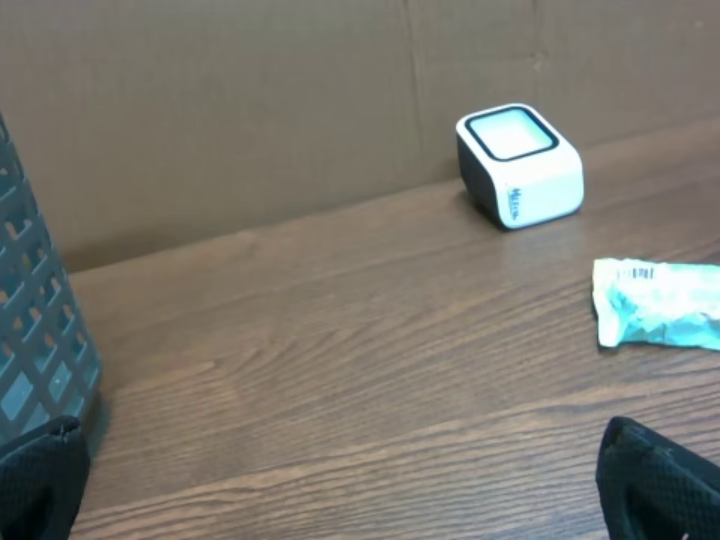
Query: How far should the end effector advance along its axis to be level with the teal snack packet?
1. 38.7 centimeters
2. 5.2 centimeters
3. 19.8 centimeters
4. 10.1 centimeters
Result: 3. 19.8 centimeters
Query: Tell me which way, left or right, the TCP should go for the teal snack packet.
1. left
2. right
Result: 2. right
